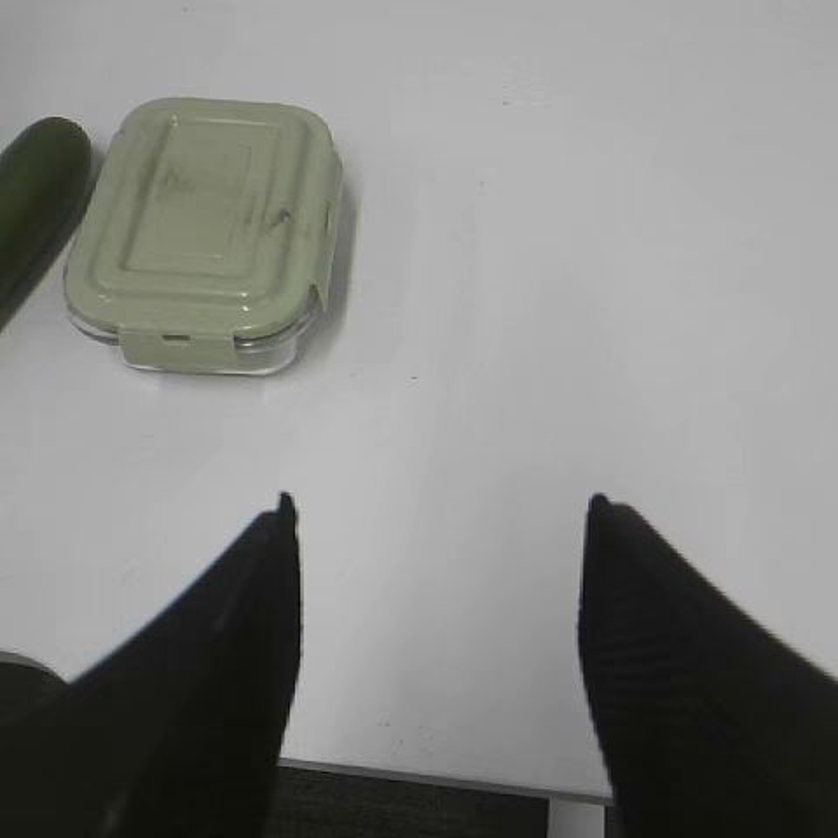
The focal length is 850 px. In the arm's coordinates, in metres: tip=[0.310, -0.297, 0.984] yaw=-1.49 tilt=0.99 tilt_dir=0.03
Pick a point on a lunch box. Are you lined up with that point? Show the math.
Lunch box: at (205, 227)
Where the gripper would land if lowered straight down: (393, 787)
Error right in the picture ≈ -0.084 m
Error up in the picture ≈ 0.209 m
Picture right, in the arm's axes = (cos(yaw), sin(yaw)) = (cos(-1.49), sin(-1.49)) = (0.081, -0.997)
Picture up, in the arm's axes = (-sin(yaw), cos(yaw)) = (0.997, 0.081)
Move = error right · picture right + error up · picture up = -0.084 · (0.081, -0.997) + 0.209 · (0.997, 0.081) = (0.202, 0.101) m
New position = tip + move = (0.310, -0.297) + (0.202, 0.101) = (0.512, -0.196) m
Distance to move = √(0.202² + 0.101²) = 0.226 m
Lined up (within 0.02 m)? 0.226 ≥ 0.02, so no
